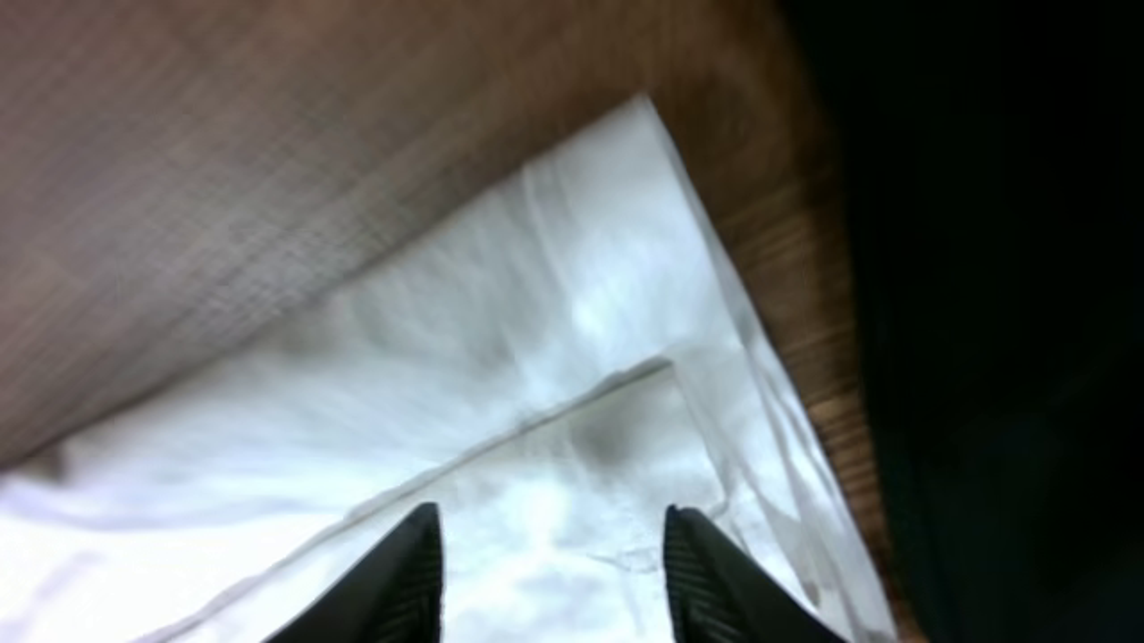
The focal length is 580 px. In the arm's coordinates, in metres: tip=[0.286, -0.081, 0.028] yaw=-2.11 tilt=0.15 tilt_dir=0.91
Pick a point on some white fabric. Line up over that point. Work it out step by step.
White fabric: at (533, 381)
Where the gripper would land: (590, 418)
Gap right in the image ≈ -0.011 m
Gap up in the image ≈ 0.009 m
Image right, in the arm's axes = (cos(yaw), sin(yaw)) = (cos(-2.11), sin(-2.11)) = (-0.513, -0.858)
Image up, in the arm's axes = (-sin(yaw), cos(yaw)) = (0.858, -0.513)
Move = gap right * image right + gap up * image up = -0.011 * (-0.513, -0.858) + 0.009 * (0.858, -0.513) = (0.013, 0.005) m
Goal = tip + move = (0.286, -0.081) + (0.013, 0.005) = (0.299, -0.076) m
Length of the move = sqrt(0.013^2 + 0.005^2) = 0.014 m
Lined up before the move (within 0.02 m)? 0.014 < 0.02, so yes
